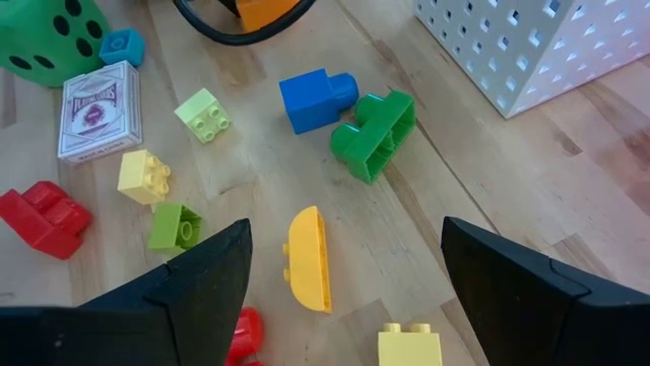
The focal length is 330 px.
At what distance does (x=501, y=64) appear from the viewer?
0.23 metres

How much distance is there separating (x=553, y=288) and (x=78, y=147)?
34.3cm

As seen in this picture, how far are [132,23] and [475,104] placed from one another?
0.38 m

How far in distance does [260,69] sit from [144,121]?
119mm

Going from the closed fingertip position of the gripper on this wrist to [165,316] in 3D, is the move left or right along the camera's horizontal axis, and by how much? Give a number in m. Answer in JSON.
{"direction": "left", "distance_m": 0.038}

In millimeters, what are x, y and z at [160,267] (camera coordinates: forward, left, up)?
(72, 36, -19)

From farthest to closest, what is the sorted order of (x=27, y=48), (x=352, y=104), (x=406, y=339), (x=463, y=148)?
(x=27, y=48), (x=352, y=104), (x=463, y=148), (x=406, y=339)

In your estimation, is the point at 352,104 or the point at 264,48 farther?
the point at 264,48

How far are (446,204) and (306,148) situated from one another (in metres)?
0.12

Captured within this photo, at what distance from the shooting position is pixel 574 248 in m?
0.21

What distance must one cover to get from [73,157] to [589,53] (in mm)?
404

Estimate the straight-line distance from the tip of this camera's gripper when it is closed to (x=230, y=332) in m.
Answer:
0.05

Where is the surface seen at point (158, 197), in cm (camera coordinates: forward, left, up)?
(26.2, 13.2, -1.3)

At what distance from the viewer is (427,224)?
0.750 ft

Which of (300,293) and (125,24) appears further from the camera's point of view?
(125,24)

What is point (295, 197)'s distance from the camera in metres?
0.25

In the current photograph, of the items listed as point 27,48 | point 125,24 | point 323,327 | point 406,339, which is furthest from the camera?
point 125,24

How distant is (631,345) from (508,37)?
0.697 feet

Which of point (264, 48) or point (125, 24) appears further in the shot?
point (125, 24)

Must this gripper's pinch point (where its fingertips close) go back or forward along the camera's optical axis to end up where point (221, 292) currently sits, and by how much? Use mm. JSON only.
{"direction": "back", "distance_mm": 29}

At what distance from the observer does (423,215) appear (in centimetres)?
23.2

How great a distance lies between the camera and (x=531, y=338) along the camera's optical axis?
2.69 inches

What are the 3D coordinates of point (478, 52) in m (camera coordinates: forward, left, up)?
(0.246, -0.115, 0.096)

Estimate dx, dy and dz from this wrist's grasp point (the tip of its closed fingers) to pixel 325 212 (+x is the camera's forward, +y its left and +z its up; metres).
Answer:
(0.135, 0.010, -0.005)

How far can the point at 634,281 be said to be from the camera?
0.640 ft

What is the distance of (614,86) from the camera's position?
0.25 metres

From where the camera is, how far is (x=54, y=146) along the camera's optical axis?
31.4 centimetres
